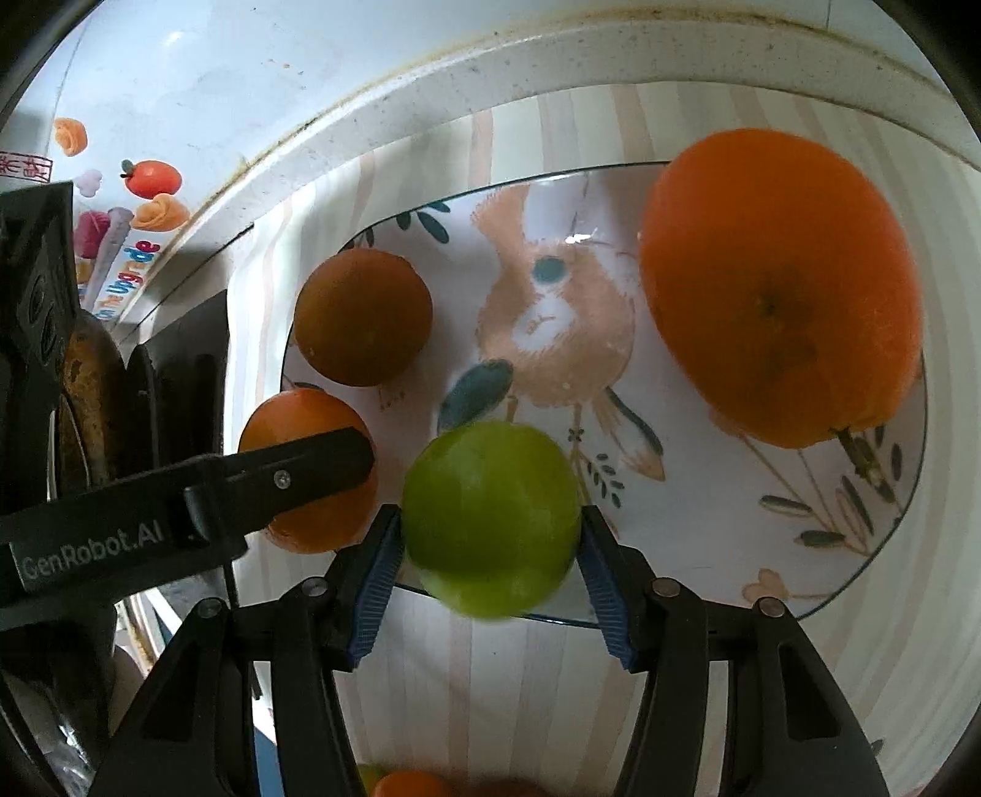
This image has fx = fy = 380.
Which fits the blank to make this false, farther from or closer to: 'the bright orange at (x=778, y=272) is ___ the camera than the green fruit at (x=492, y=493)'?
farther from
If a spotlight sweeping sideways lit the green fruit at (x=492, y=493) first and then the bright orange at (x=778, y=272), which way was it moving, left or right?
right
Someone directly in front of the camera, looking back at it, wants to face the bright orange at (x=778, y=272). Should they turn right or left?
left
